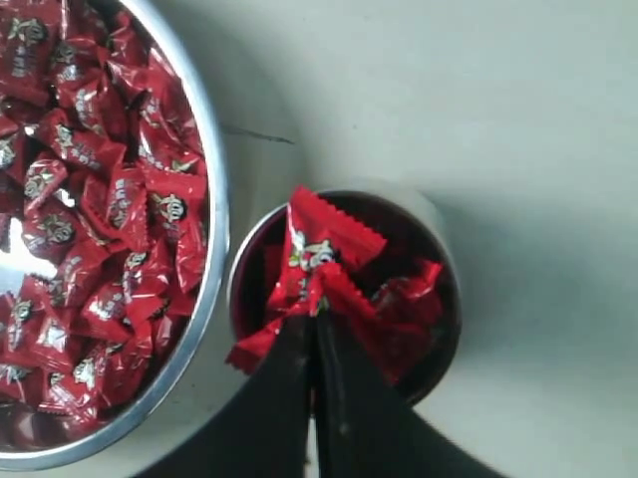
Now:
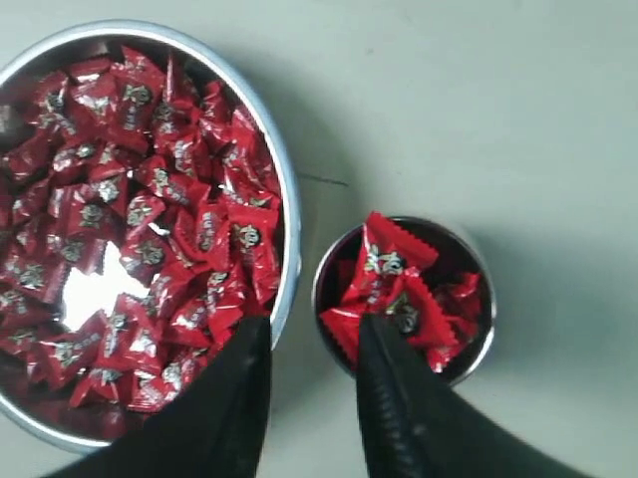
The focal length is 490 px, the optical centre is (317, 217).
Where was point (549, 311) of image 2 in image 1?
[531, 297]
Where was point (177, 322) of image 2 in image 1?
[90, 311]
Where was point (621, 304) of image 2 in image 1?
[617, 289]
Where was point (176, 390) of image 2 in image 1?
[89, 393]
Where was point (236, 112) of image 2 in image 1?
[153, 50]
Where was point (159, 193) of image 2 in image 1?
[63, 156]
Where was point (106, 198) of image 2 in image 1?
[1, 162]
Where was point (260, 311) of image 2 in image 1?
[184, 300]
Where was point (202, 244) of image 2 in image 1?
[115, 219]
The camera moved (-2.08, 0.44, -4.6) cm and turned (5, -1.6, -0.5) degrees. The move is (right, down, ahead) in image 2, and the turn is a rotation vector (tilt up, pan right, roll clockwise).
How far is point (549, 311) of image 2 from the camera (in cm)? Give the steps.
In image 1: (531, 297)
Lens distortion: small
Corrected for the turn = (531, 297) rotated by (-5, 1.6, 0.5) degrees = (551, 345)
Disparity in y = 345 - 311 = 34 px
Pixels from centre = 345 - 217 = 128 px
Depth = (focal length * move down - pixels from centre * move ahead) / disparity = (490 * 0.44 - 128 * (-4.6)) / 34 = (215.6 - (-588.8)) / 34 = 804.4 / 34 = 23.7 cm
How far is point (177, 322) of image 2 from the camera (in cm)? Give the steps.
In image 1: (90, 311)
Lens distortion: small
Corrected for the turn = (90, 311) rotated by (-5, 1.6, 0.5) degrees = (101, 353)
Disparity in x = 101 - 177 = -76 px
Pixels from centre = 101 - 317 = -216 px
Depth = (focal length * move right - pixels from centre * move ahead) / disparity = (490 * (-2.08) - (-216) * (-4.6)) / (-76) = (-1019.2 - 993.6) / (-76) = -2012.8 / (-76) = 26.5 cm
